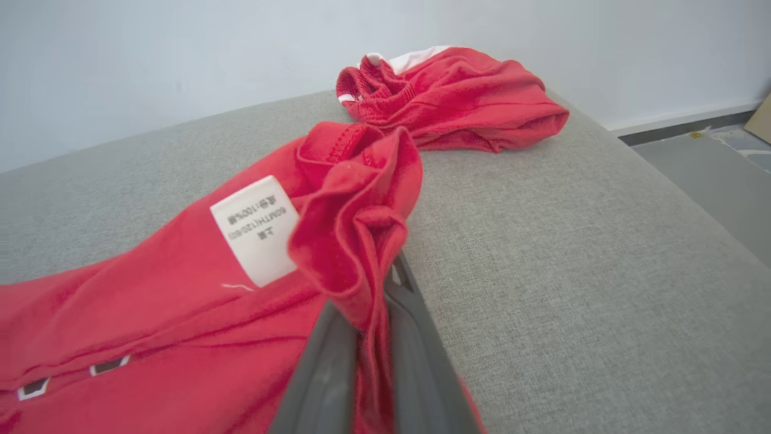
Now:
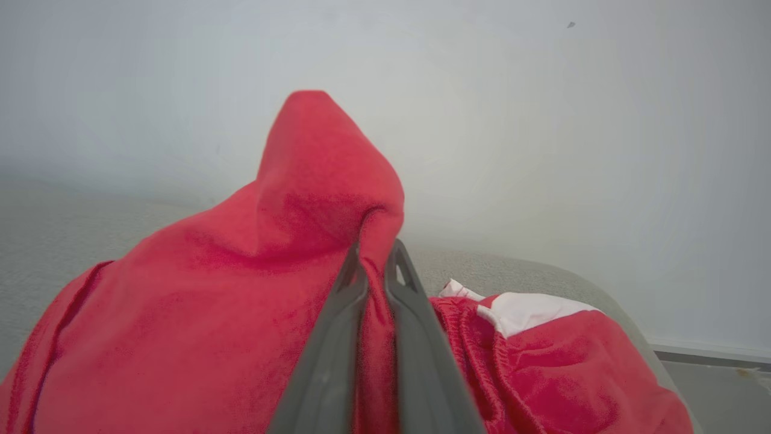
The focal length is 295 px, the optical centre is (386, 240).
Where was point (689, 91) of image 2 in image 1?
out of view
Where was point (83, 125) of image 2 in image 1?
[58, 112]
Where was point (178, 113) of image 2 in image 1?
[123, 65]
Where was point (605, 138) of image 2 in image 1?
out of view
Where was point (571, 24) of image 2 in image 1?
out of view
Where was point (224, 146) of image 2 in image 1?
[169, 78]
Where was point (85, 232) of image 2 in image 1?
[99, 147]
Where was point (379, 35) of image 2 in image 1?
out of view
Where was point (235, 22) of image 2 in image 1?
out of view
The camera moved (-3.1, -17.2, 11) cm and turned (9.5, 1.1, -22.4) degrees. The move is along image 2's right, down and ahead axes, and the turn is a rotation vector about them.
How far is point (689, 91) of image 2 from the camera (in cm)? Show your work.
Same point in image 1: out of view, so can't triangulate
Depth ~ 31.9 cm
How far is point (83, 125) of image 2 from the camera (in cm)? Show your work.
Same point in image 1: (58, 112)
Lens distortion: too large to triangulate
Depth ~ 38.5 cm
